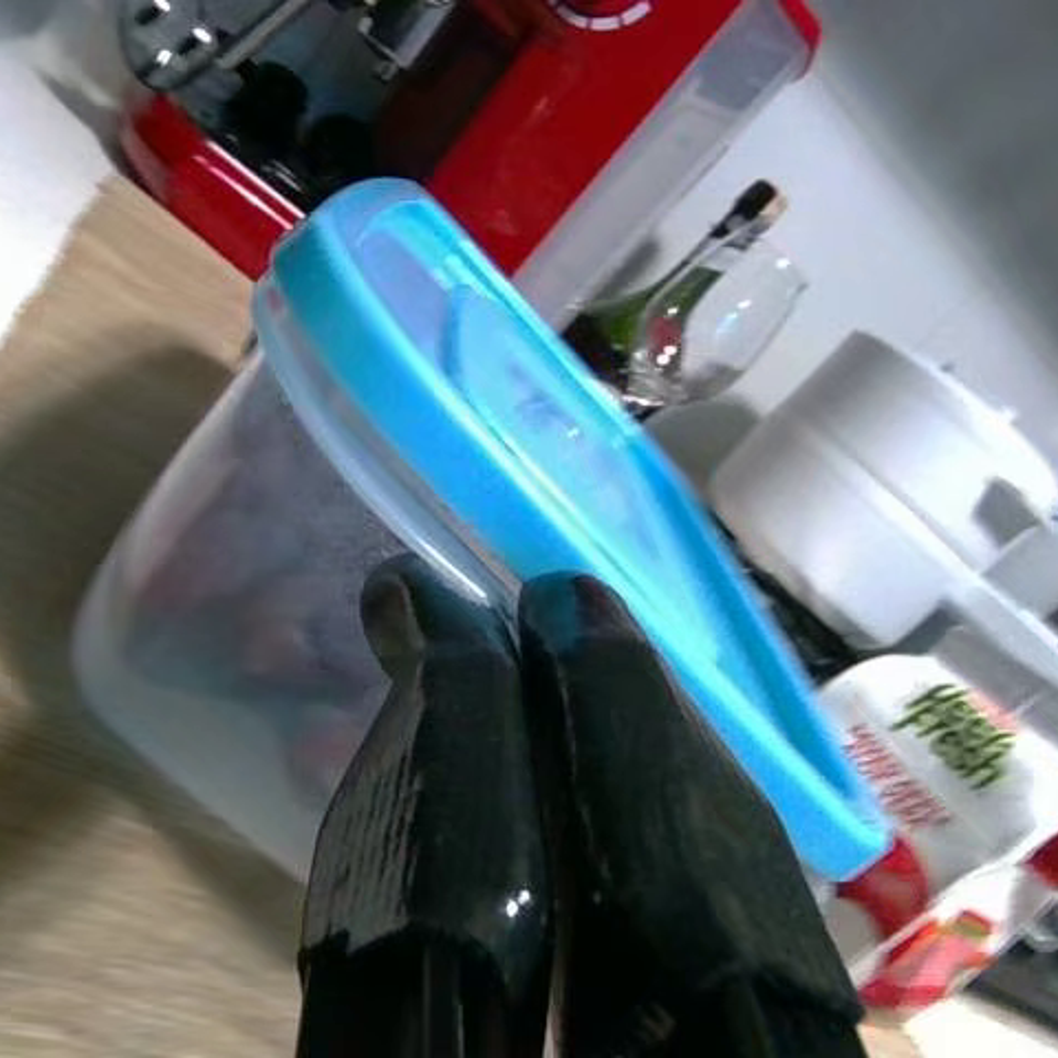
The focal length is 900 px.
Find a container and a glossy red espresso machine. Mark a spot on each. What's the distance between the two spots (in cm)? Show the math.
Container: at (406, 413), depth ≈ 11.1 cm
Glossy red espresso machine: at (554, 120), depth ≈ 41.9 cm
Offset across the image ≈ 18.8 cm
Depth offset = 41.9 - 11.1 = 30.8 cm
Total distance = sqrt(offset across the image^2 + depth offset^2) = sqrt(18.8^2 + 30.8^2) = 36.1 cm
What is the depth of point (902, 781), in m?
0.262
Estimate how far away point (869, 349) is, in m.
0.598
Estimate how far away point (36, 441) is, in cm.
20.6
